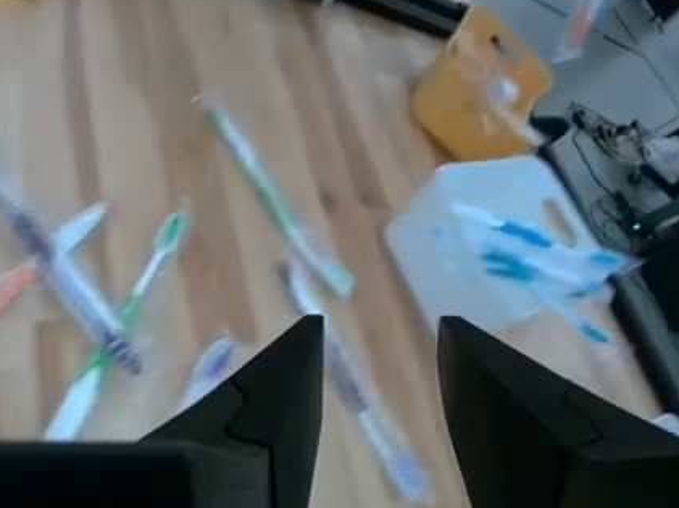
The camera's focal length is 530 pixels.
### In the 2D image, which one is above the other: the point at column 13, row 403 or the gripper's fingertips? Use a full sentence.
In the 2D image, the gripper's fingertips are above the point at column 13, row 403.

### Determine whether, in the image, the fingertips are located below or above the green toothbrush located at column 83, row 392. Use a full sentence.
In the image, the fingertips are above the green toothbrush located at column 83, row 392.

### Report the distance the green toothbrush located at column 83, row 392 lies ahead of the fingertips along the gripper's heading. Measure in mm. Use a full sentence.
The forward offset of the green toothbrush located at column 83, row 392 from the gripper's fingertips along the gripper's pointing direction is 131 millimetres.

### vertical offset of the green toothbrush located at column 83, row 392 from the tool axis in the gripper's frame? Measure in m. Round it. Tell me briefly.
You'd move 0.11 metres down.

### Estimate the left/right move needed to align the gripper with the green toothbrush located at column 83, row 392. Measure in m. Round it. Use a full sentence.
In the left-right direction, the green toothbrush located at column 83, row 392 is displaced from the claw by 0.14 metres to the left.

